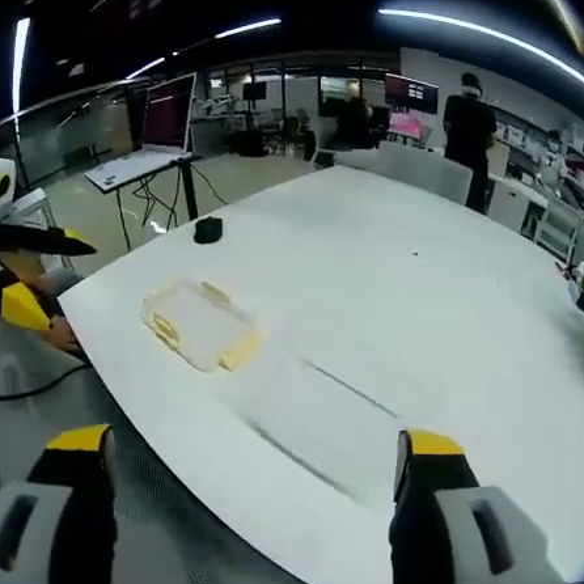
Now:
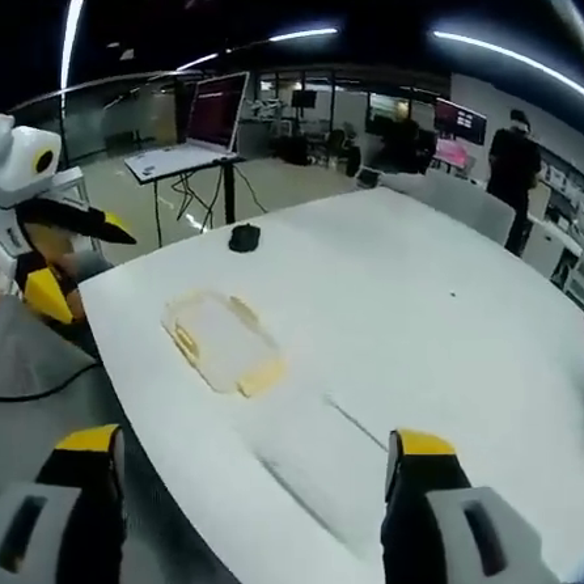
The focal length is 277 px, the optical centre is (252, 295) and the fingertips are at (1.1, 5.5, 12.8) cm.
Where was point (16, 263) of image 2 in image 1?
out of view
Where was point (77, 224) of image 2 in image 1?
[42, 244]
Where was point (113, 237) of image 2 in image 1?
[77, 251]
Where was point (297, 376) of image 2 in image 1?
[275, 345]
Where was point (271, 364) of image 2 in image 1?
[247, 338]
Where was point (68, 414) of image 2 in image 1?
[61, 413]
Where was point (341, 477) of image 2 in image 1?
[332, 431]
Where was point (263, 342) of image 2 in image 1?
[237, 319]
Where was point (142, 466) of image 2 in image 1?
[140, 452]
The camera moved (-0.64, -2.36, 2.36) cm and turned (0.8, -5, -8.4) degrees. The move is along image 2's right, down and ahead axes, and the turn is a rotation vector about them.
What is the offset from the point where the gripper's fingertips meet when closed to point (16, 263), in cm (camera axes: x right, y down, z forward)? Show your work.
In image 1: out of view, so can't triangulate
Depth by eye: about 15.9 cm
Right of the camera: about -18.7 cm
Down from the camera: about -2.5 cm
From the fingertips = (right, down, depth) - fingertips = (-18.7, -2.5, 15.9) - (1.1, 5.5, 12.8) = (-19.8, -8.0, 3.1) cm
Is that point where the fingertips would close? no
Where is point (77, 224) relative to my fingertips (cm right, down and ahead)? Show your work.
In image 1: (42, 244)
Lens distortion: too large to triangulate
Depth by eye: about 24.8 cm
Right of the camera: about -18.7 cm
Down from the camera: about -7.6 cm
From the fingertips = (right, down, depth) - fingertips = (-18.7, -7.6, 24.8) - (1.1, 5.5, 12.8) = (-19.8, -13.1, 12.0) cm
Is that point where the fingertips would close? no
